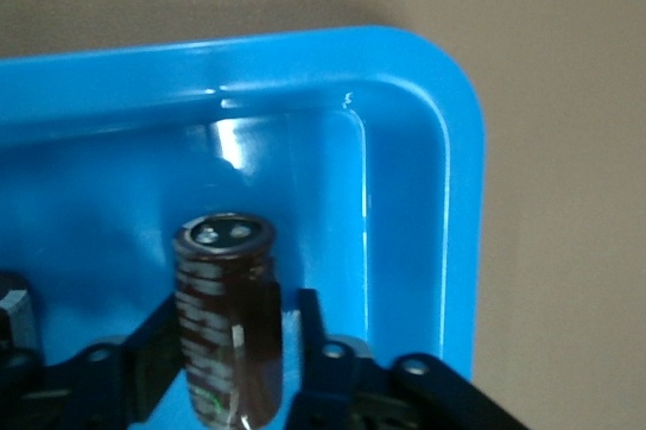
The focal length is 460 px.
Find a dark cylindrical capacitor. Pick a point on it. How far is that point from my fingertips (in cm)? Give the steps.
Where the fingertips would meet: at (242, 331), depth ≈ 16.4 cm
Dark cylindrical capacitor: at (228, 291), depth ≈ 12.4 cm
Ahead = object depth - fingertip depth = 12.4 - 16.4 = -4.0 cm
Right of the fingertips ≈ -0.1 cm
Down from the fingertips ≈ -2.6 cm
Total distance = sqrt(ahead^2 + right^2 + down^2) = sqrt((-4.0)^2 + (-0.1)^2 + (-2.6)^2) = 4.8 cm
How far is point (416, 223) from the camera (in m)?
0.144
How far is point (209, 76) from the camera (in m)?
0.108
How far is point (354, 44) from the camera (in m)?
0.113
